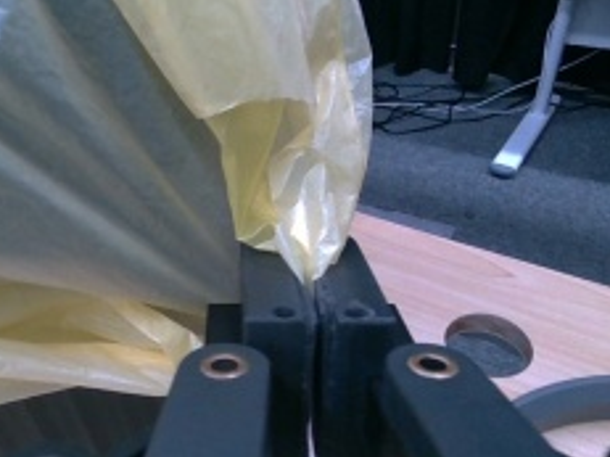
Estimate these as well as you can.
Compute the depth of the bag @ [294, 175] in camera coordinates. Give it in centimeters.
10.5

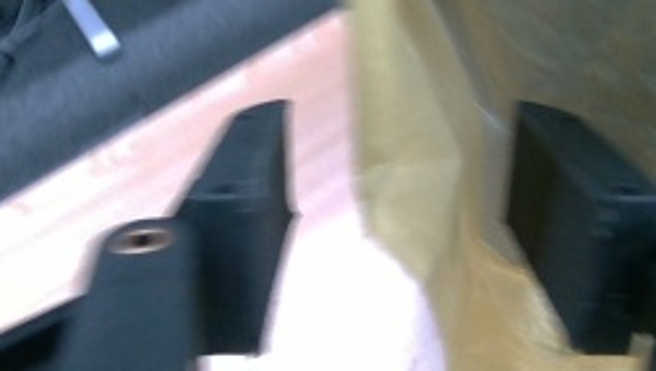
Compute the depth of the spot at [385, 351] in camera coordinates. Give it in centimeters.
27.0

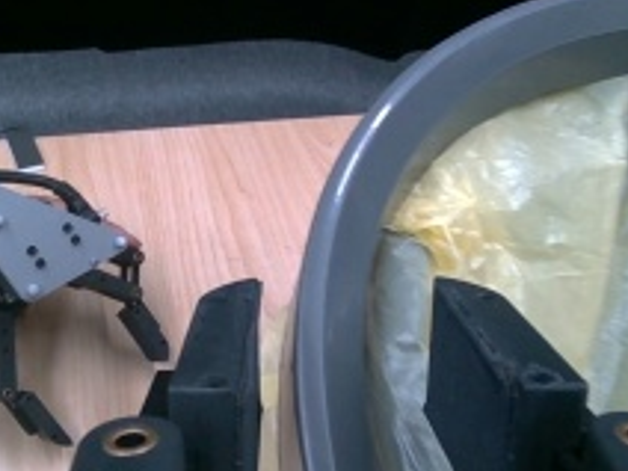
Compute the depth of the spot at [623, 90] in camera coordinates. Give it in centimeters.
19.0

